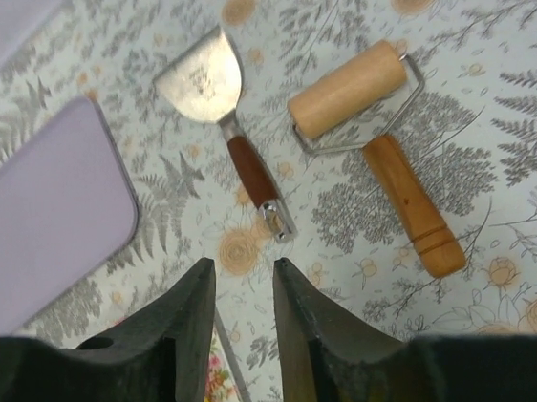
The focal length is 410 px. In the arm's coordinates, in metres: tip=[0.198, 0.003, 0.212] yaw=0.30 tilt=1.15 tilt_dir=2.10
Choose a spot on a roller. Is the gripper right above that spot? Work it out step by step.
Roller: at (372, 75)
Going straight down, the gripper lands at: (363, 290)
Offset right in the picture ≈ 0.025 m
Offset up in the picture ≈ 0.165 m
Picture right, in the arm's axes = (cos(yaw), sin(yaw)) = (cos(0.30), sin(0.30)) = (0.955, 0.296)
Picture up, in the arm's axes = (-sin(yaw), cos(yaw)) = (-0.296, 0.955)
Move = offset right * picture right + offset up * picture up = 0.025 * (0.955, 0.296) + 0.165 * (-0.296, 0.955) = (-0.025, 0.165) m
Goal = tip + move = (0.198, 0.003) + (-0.025, 0.165) = (0.173, 0.168) m
Distance to move = sqrt((-0.025)^2 + 0.165^2) = 0.167 m
Lined up (within 0.02 m)? 0.167 >= 0.02, so no
